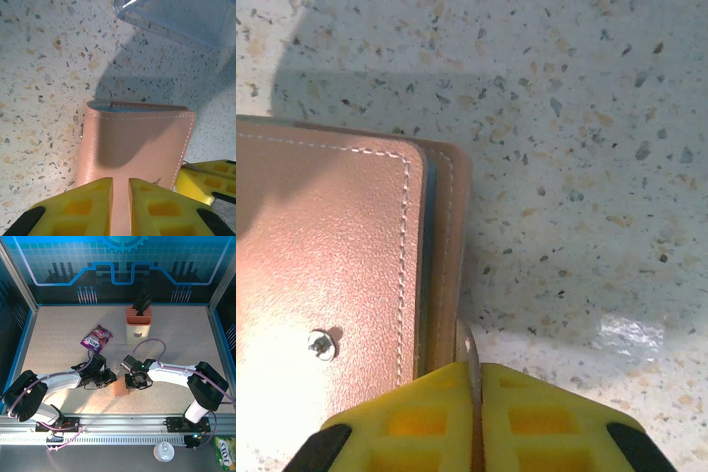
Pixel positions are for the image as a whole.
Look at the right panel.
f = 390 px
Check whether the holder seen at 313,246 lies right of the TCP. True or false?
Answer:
False
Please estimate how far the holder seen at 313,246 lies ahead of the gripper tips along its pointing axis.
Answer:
0.9 cm
